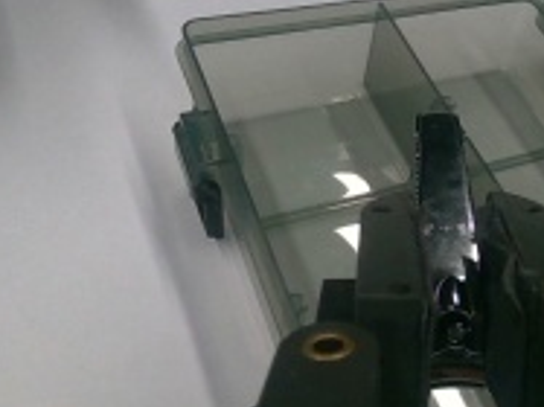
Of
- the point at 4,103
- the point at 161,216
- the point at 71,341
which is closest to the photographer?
the point at 71,341

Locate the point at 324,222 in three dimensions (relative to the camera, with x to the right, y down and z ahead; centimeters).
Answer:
(1.7, 0.6, 20.1)

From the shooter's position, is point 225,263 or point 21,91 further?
point 21,91

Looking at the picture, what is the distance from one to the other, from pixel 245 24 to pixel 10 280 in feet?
0.32

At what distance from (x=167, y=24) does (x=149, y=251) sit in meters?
0.10

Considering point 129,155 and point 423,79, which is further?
point 129,155

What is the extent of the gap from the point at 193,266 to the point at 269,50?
0.235ft

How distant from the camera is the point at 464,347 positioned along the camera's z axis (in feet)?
0.29

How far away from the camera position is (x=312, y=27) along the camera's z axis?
0.672 feet

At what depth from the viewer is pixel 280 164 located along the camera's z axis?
0.704ft

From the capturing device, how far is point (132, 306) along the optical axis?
185 mm

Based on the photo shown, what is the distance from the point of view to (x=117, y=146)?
22.0 centimetres

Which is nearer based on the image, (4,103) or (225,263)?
(225,263)

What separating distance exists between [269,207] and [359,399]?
14.4cm

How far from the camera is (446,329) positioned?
89 millimetres

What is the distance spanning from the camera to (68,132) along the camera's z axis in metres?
0.22

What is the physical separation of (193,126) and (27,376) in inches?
3.00

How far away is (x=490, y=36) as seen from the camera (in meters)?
0.23

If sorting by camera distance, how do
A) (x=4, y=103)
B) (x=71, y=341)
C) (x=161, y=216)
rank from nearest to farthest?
(x=71, y=341)
(x=161, y=216)
(x=4, y=103)

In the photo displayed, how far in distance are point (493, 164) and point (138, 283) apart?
0.12 meters

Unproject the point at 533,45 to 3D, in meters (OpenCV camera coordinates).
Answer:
(0.100, -0.061, 0.229)

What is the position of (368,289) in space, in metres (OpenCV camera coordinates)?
(0.012, 0.011, 0.078)

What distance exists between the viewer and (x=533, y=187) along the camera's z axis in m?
0.21
